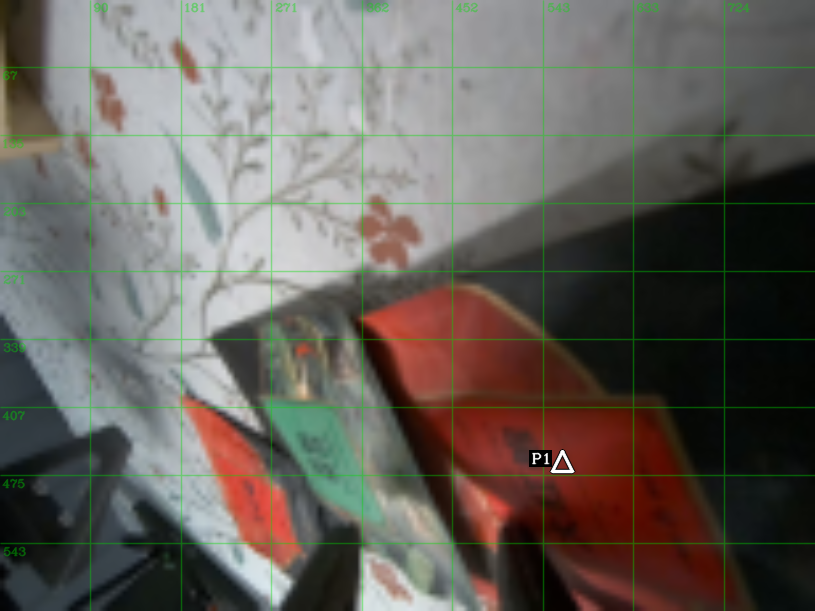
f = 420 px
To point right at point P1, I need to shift 2 cm to the right and 3 cm up.
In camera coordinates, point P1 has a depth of 8 cm.
